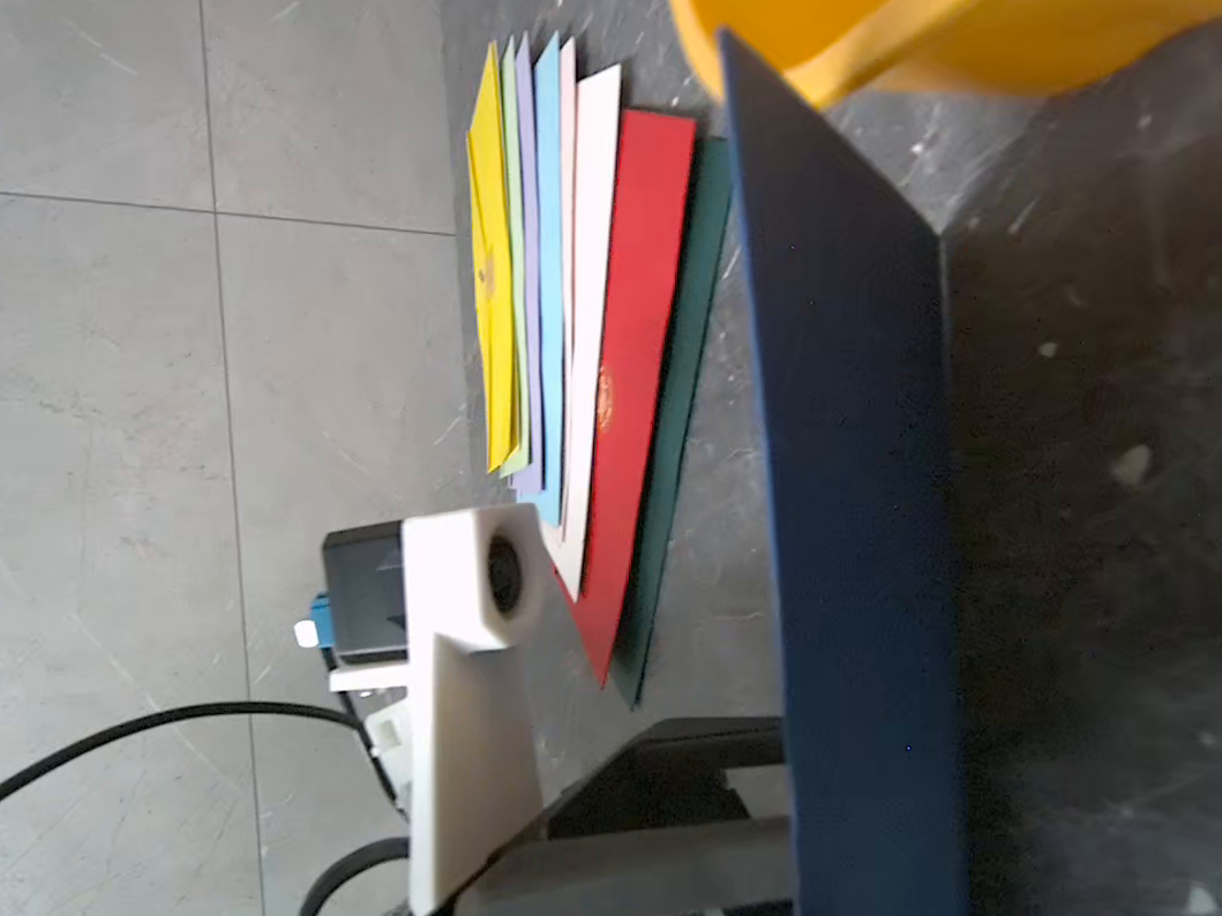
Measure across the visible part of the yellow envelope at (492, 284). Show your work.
True span ≈ 22.7 cm
Edge pixels: (480, 79), (504, 460)
Span in pixels = √((504 − 480)² + (460 − 79)²) = 382 px
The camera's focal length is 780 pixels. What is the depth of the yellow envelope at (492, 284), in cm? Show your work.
Distance from the camera = focal length × true span / span in pixels = 780 × 22.7 / 382 = 46.4 cm
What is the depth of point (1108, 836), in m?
0.15
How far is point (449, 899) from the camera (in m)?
0.15
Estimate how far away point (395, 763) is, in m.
0.18
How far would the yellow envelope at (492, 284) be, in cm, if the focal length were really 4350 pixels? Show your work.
Distance from the camera = focal length × true span / span in pixels = 4350 × 22.7 / 382 = 258.5 cm
